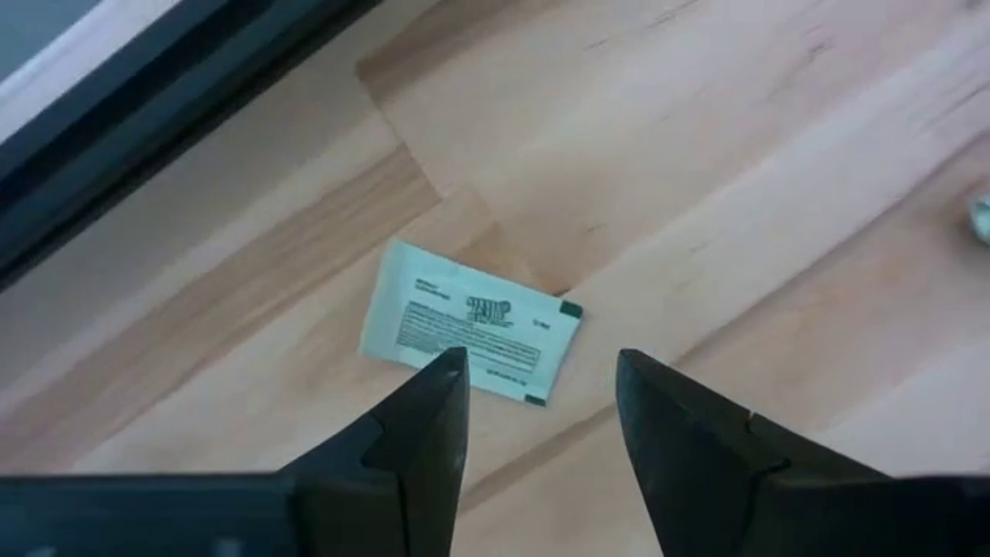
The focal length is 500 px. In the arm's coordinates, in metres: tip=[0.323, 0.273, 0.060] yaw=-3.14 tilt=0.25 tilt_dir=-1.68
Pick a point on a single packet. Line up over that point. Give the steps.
Single packet: at (471, 325)
Where the gripper would land: (529, 332)
Gap right in the image: about -0.017 m
Gap up in the image: about 0.002 m
Image right, in the arm's axes = (cos(yaw), sin(yaw)) = (cos(-3.14), sin(-3.14)) = (-1.000, -0.002)
Image up, in the arm's axes = (-sin(yaw), cos(yaw)) = (0.002, -1.000)
Move = gap right * image right + gap up * image up = -0.017 * (-1.000, -0.002) + 0.002 * (0.002, -1.000) = (0.017, -0.002) m
Goal = tip + move = (0.323, 0.273) + (0.017, -0.002) = (0.340, 0.271) m
Distance to move = sqrt(0.017^2 + (-0.002)^2) = 0.017 m
Lined up before the move (within 0.02 m)? 0.017 < 0.02, so yes
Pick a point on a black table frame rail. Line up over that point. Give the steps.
Black table frame rail: at (139, 109)
Where the gripper would land: (529, 332)
Gap right in the image: about -0.098 m
Gap up in the image: about 0.061 m
Image right, in the arm's axes = (cos(yaw), sin(yaw)) = (cos(-3.14), sin(-3.14)) = (-1.000, -0.002)
Image up, in the arm's axes = (-sin(yaw), cos(yaw)) = (0.002, -1.000)
Move = gap right * image right + gap up * image up = -0.098 * (-1.000, -0.002) + 0.061 * (0.002, -1.000) = (0.098, -0.061) m
Goal = tip + move = (0.323, 0.273) + (0.098, -0.061) = (0.421, 0.212) m
Distance to move = sqrt(0.098^2 + (-0.061)^2) = 0.115 m
Lined up before the move (within 0.02 m)? 0.115 >= 0.02, so no
